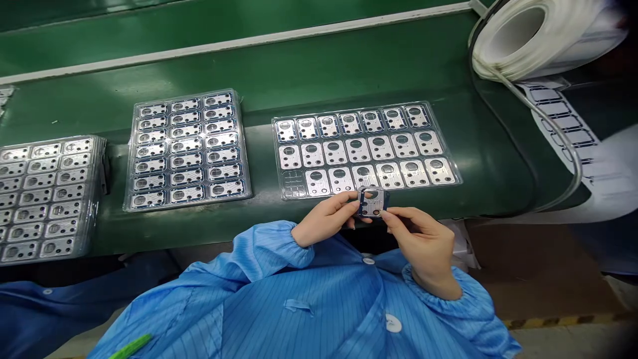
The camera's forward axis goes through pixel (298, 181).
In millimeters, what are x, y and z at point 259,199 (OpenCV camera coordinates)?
(-74, 46, 299)

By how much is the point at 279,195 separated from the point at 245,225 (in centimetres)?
9.6

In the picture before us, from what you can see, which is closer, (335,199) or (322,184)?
(335,199)

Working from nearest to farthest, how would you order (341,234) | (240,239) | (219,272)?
(219,272), (240,239), (341,234)

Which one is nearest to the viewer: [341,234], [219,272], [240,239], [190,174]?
[219,272]

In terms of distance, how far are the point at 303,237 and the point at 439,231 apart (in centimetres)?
16.7

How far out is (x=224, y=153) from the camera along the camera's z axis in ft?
1.017

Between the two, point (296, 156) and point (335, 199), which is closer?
point (335, 199)

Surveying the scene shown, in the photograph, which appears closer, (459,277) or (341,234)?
(459,277)

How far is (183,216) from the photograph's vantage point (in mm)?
303

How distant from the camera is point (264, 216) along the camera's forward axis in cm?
29.2

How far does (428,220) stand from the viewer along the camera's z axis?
20.1 cm

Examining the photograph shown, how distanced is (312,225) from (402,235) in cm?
11.8

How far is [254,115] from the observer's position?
363 mm

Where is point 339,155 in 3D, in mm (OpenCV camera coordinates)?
(78, -65, 308)

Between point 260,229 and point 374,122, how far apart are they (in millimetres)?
338

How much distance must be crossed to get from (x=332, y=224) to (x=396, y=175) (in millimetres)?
181

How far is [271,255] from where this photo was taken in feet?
0.720

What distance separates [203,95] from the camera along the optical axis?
353 mm

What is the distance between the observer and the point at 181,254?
3.348 feet

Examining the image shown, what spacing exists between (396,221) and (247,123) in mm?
370

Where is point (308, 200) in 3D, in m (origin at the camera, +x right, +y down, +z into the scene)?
(0.018, 0.048, 0.292)

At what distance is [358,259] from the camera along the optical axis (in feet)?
0.993
